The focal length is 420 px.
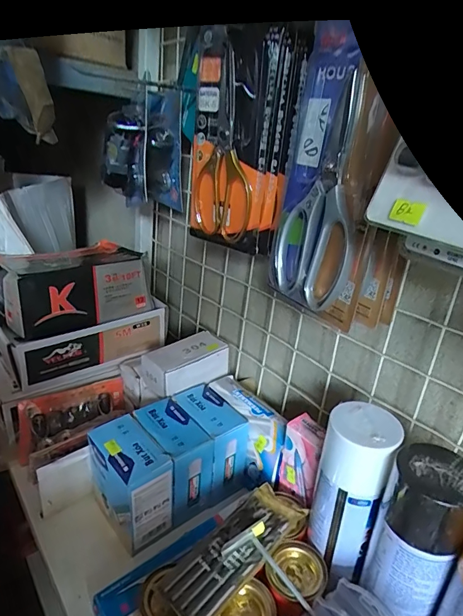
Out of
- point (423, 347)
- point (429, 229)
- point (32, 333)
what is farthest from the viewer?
point (32, 333)

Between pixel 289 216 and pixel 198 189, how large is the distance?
0.16 m

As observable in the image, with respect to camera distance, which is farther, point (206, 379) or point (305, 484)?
point (206, 379)

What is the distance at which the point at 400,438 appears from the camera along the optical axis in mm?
353

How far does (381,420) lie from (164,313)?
38.8 cm

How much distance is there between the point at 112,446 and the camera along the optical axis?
1.475 ft

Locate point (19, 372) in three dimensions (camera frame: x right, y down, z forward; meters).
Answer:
(-0.278, 0.085, 0.545)

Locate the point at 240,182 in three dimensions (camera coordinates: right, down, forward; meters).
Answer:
(0.010, -0.145, 0.481)

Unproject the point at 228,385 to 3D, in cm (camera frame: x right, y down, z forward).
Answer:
(-0.3, 10.5, 56.7)

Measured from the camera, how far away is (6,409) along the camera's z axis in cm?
54.1

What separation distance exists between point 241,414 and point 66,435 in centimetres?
21.3

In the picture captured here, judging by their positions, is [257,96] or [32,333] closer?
[257,96]

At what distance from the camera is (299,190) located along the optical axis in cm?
40.8

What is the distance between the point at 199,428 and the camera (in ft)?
1.58

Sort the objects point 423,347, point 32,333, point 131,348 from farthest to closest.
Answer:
1. point 131,348
2. point 32,333
3. point 423,347

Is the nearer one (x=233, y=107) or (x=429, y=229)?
(x=429, y=229)

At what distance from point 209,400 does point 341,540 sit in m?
0.22

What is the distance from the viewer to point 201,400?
53.2 centimetres

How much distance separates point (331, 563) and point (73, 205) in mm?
867

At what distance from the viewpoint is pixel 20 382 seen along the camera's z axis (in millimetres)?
552

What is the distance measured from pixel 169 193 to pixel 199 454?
0.41m

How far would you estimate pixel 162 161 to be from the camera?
632 mm

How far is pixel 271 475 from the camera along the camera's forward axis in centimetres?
49.1
